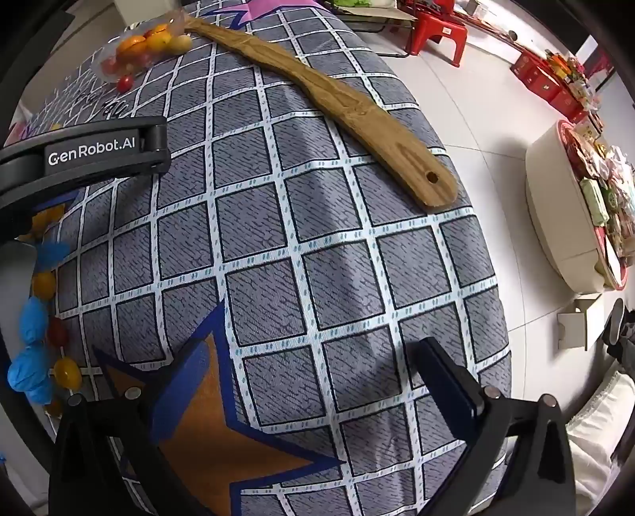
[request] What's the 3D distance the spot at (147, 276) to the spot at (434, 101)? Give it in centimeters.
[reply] 110.4
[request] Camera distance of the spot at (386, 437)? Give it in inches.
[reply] 4.8
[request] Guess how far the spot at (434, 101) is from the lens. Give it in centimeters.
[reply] 73.2
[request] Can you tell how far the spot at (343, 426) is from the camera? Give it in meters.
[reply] 0.123
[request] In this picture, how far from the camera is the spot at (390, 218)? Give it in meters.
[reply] 0.145
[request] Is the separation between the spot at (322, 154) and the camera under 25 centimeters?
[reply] Yes.
